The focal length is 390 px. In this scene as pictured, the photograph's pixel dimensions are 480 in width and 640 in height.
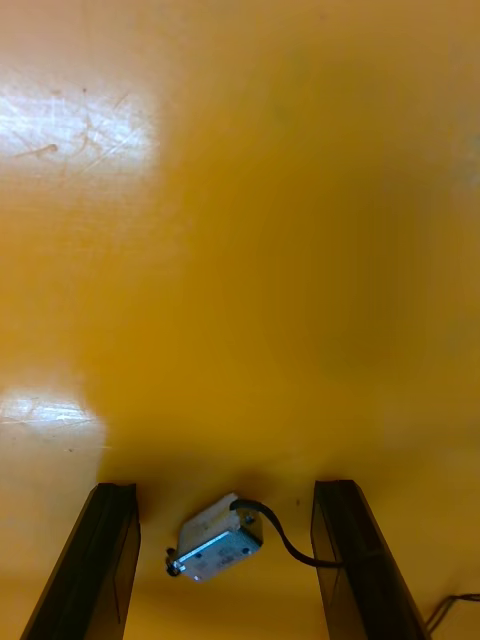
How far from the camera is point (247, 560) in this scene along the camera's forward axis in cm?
11.0

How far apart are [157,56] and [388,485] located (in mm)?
108

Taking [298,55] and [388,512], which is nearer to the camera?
[298,55]

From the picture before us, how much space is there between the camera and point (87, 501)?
0.314 feet

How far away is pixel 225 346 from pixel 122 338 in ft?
0.073

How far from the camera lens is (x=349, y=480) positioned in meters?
0.099

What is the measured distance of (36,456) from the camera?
0.096m

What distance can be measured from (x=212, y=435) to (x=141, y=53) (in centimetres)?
7.9

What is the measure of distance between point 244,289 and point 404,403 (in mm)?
47

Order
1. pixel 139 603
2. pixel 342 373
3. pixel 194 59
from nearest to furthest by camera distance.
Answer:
pixel 194 59 < pixel 342 373 < pixel 139 603

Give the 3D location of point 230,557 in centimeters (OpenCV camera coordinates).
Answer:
(0.0, 6.0, 9.4)

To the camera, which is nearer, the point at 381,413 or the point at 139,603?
the point at 381,413

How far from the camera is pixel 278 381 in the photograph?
89 millimetres

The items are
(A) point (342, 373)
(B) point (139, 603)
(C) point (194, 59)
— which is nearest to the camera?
(C) point (194, 59)

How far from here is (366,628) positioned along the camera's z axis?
0.063 meters

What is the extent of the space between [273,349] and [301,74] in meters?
0.053

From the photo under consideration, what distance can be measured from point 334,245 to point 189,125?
3.5 cm

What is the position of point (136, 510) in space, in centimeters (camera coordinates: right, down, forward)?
(-2.4, 5.1, 9.9)

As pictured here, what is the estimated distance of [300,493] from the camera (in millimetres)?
101

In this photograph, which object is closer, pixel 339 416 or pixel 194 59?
pixel 194 59

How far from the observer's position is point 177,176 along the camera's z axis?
0.072 meters

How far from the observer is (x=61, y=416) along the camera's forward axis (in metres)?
0.091

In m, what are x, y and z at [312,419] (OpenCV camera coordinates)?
(0.019, 0.026, 0.092)
